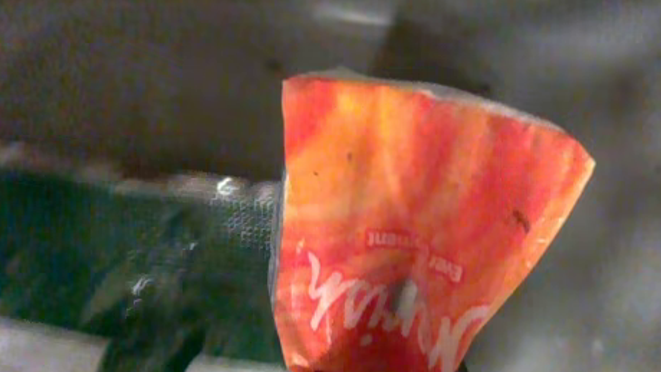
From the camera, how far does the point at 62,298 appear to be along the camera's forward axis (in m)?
0.12

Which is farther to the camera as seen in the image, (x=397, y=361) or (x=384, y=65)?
(x=384, y=65)

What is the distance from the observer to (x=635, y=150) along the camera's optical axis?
0.369 ft

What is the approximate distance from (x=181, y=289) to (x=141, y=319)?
0.041 feet

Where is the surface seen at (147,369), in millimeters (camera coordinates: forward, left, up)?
(116, 45, -45)

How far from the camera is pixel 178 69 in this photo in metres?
0.13

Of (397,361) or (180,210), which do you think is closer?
(397,361)

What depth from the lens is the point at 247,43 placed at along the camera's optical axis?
131 millimetres

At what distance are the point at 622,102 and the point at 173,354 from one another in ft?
0.42

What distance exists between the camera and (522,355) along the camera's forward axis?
0.383ft

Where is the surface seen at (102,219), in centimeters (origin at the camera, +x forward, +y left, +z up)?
(12.7, 5.9, -0.9)

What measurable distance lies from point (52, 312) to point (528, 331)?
0.407 ft

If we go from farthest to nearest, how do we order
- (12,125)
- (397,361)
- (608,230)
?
(12,125)
(608,230)
(397,361)

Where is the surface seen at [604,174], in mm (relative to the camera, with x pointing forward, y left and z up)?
(114, -70, 3)

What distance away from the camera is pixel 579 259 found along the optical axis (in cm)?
11.4

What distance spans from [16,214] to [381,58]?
0.347ft

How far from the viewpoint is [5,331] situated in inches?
4.91

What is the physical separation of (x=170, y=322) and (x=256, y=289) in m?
0.02

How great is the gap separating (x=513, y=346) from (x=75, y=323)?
0.374ft

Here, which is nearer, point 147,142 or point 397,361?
point 397,361

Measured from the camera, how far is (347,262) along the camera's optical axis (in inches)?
3.40

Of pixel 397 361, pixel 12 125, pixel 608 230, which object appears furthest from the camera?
pixel 12 125

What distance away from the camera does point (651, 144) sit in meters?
0.11
